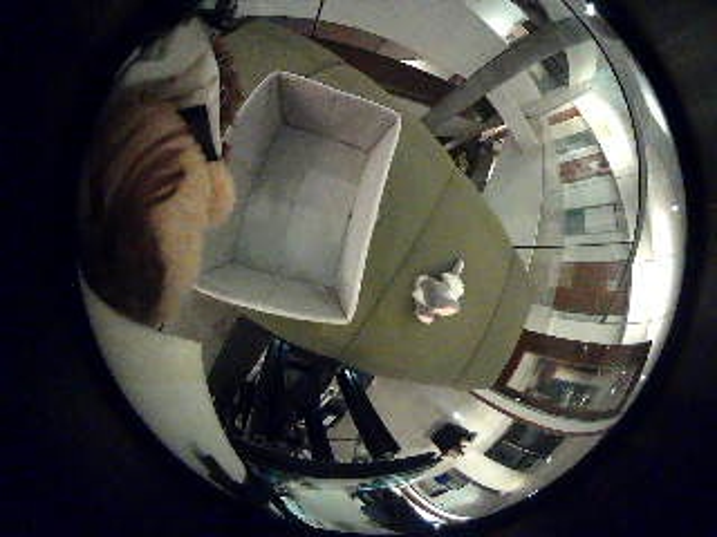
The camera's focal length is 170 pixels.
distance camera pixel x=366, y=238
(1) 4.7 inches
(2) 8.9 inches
(2)
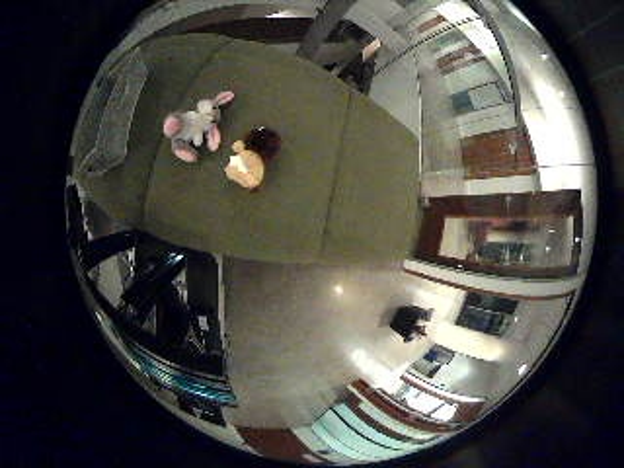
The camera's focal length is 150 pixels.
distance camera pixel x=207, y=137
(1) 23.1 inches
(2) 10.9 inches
(2)
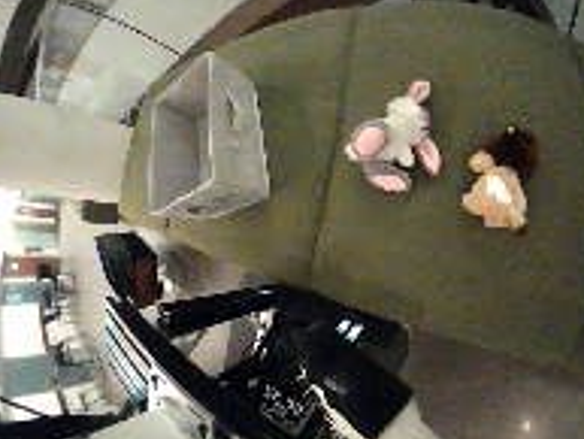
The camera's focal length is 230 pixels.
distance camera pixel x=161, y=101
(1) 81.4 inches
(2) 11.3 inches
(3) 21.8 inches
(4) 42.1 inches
(3)
